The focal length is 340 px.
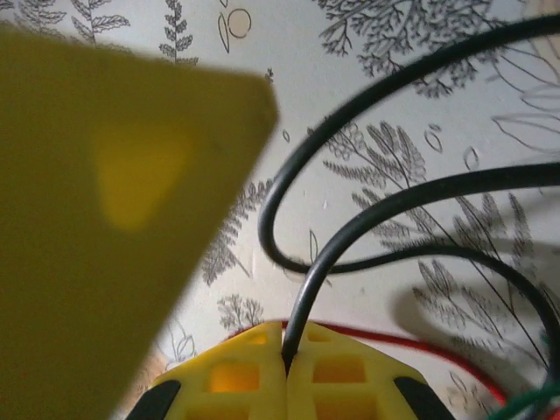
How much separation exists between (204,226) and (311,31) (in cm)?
6.5

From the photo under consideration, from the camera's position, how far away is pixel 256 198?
10.5 centimetres

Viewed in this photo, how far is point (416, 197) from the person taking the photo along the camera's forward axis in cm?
6.5

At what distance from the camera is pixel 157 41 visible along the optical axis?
0.335 ft

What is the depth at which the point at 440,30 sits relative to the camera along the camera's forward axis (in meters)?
0.081

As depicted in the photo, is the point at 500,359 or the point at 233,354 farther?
the point at 500,359

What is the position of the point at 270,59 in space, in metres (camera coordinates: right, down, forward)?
(-0.003, -0.042, 0.094)

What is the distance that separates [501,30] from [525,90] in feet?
0.049

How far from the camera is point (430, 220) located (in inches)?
3.64

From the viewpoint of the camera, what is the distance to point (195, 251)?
0.112m

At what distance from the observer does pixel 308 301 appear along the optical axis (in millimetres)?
73

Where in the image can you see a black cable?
[299,316]

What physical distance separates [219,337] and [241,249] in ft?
0.118

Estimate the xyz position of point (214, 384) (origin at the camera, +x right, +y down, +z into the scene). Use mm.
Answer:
(-14, 36, 69)

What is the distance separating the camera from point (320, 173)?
0.321ft

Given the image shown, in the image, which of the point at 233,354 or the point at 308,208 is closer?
the point at 233,354

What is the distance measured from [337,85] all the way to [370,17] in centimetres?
1.8

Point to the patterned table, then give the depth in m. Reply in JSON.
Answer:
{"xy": [263, 45], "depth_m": 0.094}
